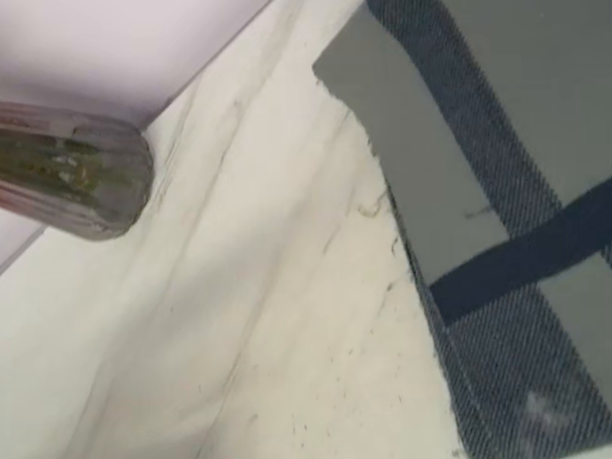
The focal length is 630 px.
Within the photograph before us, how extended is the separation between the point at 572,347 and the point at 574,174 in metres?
0.071

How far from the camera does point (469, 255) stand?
0.336 meters

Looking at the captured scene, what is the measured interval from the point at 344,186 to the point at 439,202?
0.301 ft

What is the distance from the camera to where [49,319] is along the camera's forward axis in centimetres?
61.2

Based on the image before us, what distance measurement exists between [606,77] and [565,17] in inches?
1.27

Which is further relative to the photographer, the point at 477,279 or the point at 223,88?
the point at 223,88

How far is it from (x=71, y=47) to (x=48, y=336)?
0.279 metres

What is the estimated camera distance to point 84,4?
0.443m

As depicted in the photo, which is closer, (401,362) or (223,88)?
(401,362)

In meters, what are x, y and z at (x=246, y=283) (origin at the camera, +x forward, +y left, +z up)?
(0.462, 0.046, -0.034)

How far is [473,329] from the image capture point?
336 millimetres

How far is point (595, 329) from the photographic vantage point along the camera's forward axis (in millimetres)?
302

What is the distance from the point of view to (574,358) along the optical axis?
1.011ft

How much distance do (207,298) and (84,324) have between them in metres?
0.162

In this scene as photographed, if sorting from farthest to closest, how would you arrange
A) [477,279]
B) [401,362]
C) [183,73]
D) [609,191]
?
[183,73], [401,362], [477,279], [609,191]

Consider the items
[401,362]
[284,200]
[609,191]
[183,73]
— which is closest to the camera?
[609,191]

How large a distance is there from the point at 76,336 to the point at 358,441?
0.308 meters

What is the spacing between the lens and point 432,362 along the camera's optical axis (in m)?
0.375

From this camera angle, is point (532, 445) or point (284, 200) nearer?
point (532, 445)

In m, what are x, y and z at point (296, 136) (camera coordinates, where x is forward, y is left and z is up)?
(0.456, 0.009, 0.064)

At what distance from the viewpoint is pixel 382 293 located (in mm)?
398

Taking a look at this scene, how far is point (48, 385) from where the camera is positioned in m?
0.593

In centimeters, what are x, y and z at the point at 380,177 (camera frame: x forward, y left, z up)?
(41.1, -4.4, 3.3)
